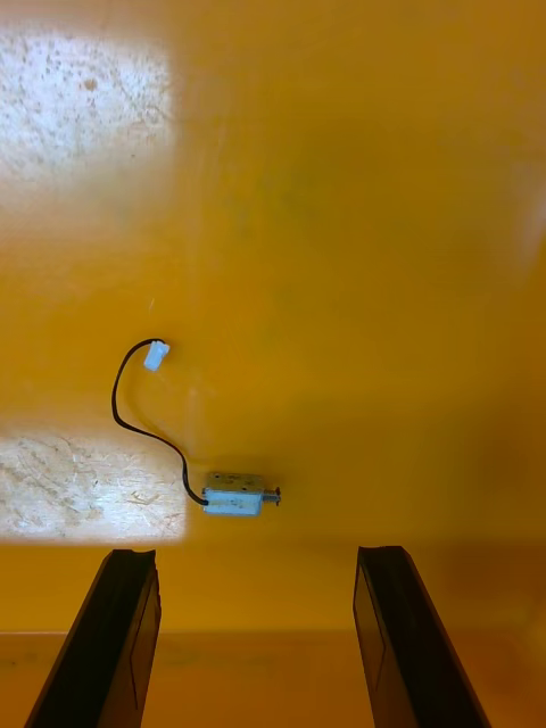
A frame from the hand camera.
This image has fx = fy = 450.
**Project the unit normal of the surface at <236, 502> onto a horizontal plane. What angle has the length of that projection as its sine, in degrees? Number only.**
1

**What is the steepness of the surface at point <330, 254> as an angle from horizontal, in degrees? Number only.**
0

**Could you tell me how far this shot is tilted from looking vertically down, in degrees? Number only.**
23

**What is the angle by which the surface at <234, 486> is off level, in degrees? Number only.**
83

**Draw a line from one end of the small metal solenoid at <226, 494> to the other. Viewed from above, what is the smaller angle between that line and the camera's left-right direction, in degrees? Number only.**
7

